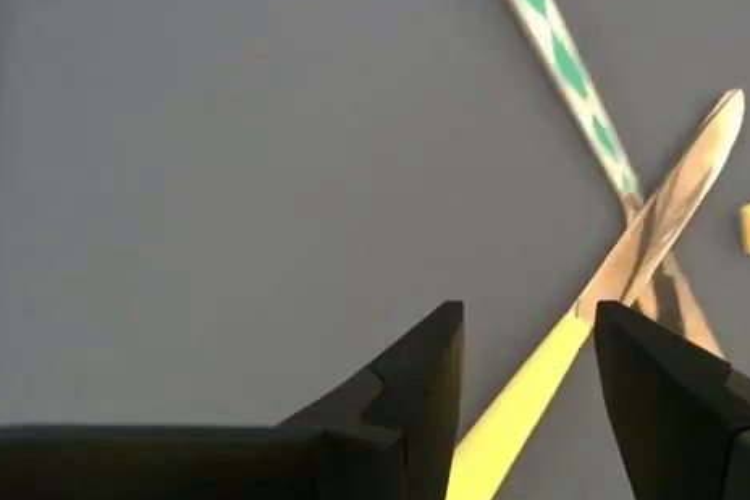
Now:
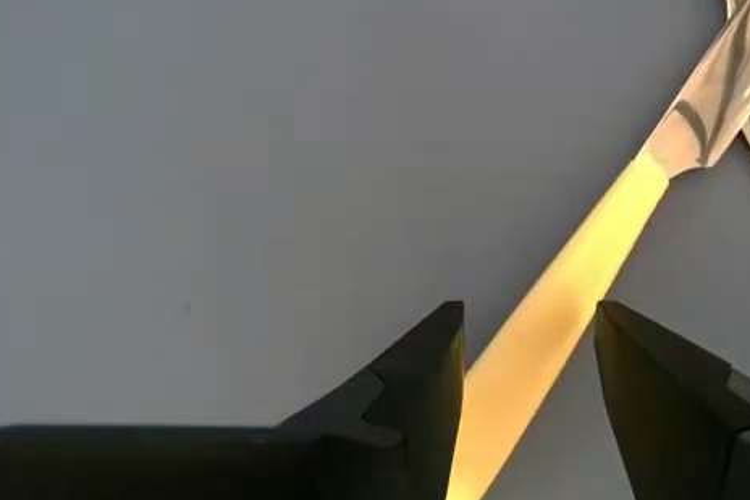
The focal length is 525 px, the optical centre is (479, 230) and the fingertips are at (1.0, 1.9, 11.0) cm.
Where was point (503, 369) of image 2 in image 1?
[485, 440]
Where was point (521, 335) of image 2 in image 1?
[499, 416]
